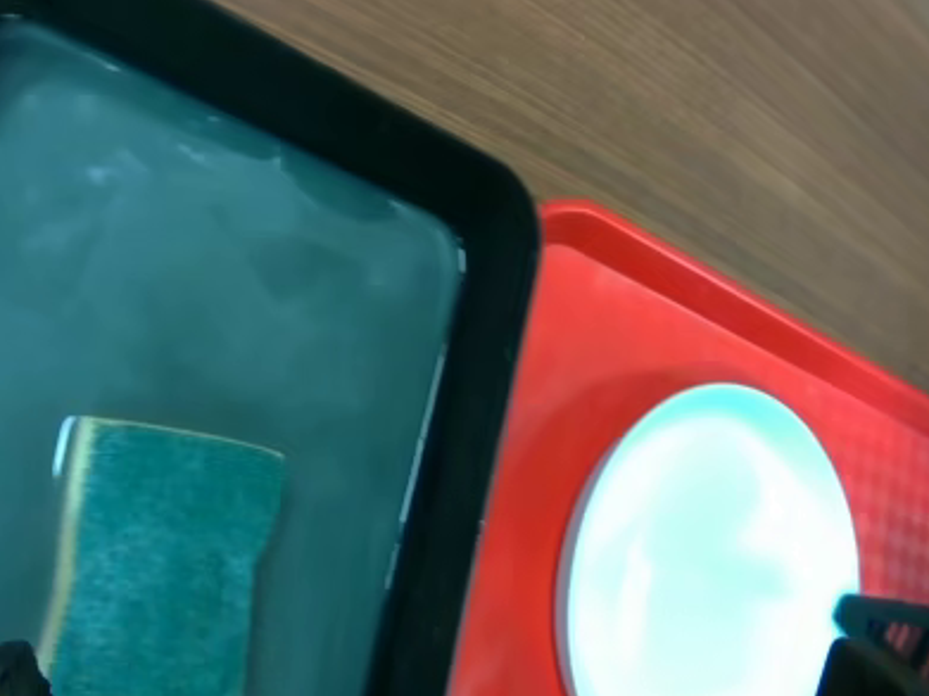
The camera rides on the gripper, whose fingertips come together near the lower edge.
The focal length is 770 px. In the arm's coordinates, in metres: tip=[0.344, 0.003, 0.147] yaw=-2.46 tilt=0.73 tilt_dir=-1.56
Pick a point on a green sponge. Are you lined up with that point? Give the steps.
Green sponge: at (160, 592)
Going straight down, the gripper lands at: (191, 571)
Error right in the image ≈ -0.008 m
Error up in the image ≈ -0.005 m
Image right, in the arm's axes = (cos(yaw), sin(yaw)) = (cos(-2.46), sin(-2.46)) = (-0.777, -0.630)
Image up, in the arm's axes = (-sin(yaw), cos(yaw)) = (0.630, -0.777)
Move = error right × image right + error up × image up = -0.008 × (-0.777, -0.630) + (-0.005) × (0.630, -0.777) = (0.003, 0.009) m
New position = tip + move = (0.344, 0.003) + (0.003, 0.009) = (0.347, 0.012) m
Length of the move = √(0.003² + 0.009²) = 0.009 m
Lined up (within 0.02 m)? 0.009 < 0.02, so yes
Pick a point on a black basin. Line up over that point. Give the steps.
Black basin: at (267, 264)
Going straight down, the gripper lands at: (191, 571)
Error right in the image ≈ 0.026 m
Error up in the image ≈ 0.096 m
Image right, in the arm's axes = (cos(yaw), sin(yaw)) = (cos(-2.46), sin(-2.46)) = (-0.777, -0.630)
Image up, in the arm's axes = (-sin(yaw), cos(yaw)) = (0.630, -0.777)
Move = error right × image right + error up × image up = 0.026 × (-0.777, -0.630) + 0.096 × (0.630, -0.777) = (0.040, -0.091) m
New position = tip + move = (0.344, 0.003) + (0.040, -0.091) = (0.384, -0.088) m
Length of the move = √(0.040² + (-0.091)²) = 0.099 m
Lined up before moving (within 0.02 m)? 0.099 ≥ 0.02, so no
